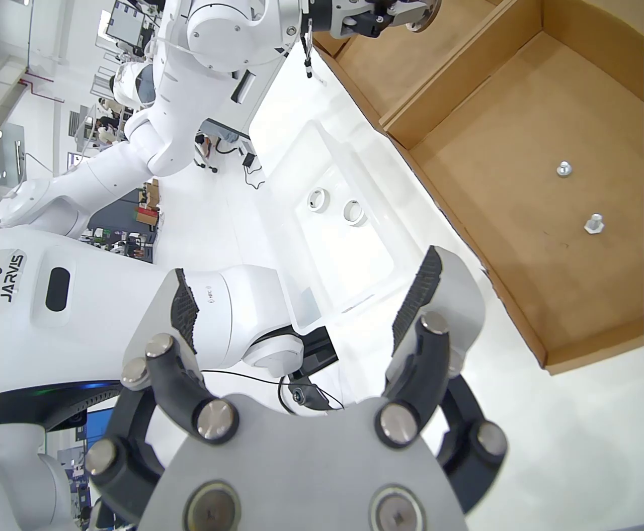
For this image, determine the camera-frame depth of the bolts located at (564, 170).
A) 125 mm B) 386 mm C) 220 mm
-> C
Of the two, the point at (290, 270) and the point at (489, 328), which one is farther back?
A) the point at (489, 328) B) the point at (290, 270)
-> B
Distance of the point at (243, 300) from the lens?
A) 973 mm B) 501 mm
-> B
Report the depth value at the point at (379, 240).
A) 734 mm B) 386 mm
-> B
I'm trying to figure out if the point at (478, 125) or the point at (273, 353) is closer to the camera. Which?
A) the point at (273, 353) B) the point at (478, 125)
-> B
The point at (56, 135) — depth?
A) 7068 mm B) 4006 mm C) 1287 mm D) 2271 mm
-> B
